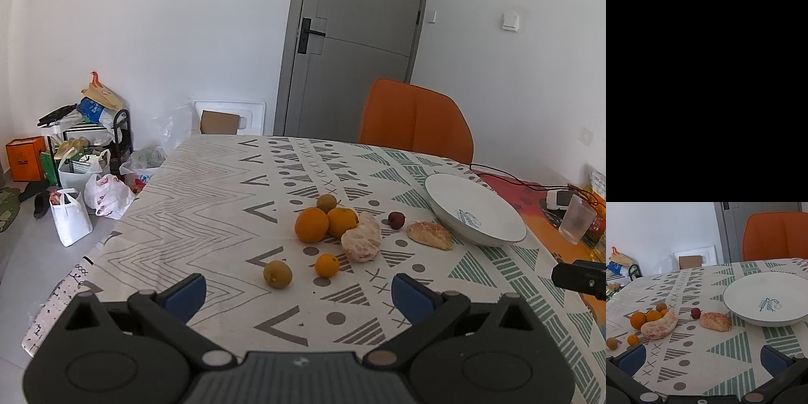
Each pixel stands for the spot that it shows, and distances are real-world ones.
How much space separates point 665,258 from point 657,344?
156.0 centimetres

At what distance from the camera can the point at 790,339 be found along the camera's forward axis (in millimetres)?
284

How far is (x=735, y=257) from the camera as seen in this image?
1.810 metres

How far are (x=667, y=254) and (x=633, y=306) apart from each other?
1516 millimetres

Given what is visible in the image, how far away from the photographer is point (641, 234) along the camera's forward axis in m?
1.799

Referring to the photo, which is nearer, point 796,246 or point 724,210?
point 796,246

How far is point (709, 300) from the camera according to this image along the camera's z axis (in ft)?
1.452

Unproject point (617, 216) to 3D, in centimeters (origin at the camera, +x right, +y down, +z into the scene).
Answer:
(-101.6, -100.0, 169.7)

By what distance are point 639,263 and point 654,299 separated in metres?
1.680

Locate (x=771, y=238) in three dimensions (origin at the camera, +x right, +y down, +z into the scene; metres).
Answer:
(0.314, -0.314, 0.799)

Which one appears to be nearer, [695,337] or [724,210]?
[695,337]

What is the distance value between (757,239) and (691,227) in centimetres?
111.1

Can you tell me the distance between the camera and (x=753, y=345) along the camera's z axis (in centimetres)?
29.3

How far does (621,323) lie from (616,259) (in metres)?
1.721

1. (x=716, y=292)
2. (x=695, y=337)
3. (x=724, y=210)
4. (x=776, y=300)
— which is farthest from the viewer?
(x=724, y=210)

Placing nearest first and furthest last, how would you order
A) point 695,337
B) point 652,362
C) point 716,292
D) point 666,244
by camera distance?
1. point 652,362
2. point 695,337
3. point 716,292
4. point 666,244

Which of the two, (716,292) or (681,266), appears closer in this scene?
(716,292)

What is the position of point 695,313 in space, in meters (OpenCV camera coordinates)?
(-0.024, 0.022, 0.385)

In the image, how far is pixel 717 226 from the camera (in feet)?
5.511

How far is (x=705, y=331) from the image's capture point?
34.8cm

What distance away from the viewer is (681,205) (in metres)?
1.609

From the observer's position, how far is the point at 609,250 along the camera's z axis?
6.311ft

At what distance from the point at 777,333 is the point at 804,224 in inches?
28.87
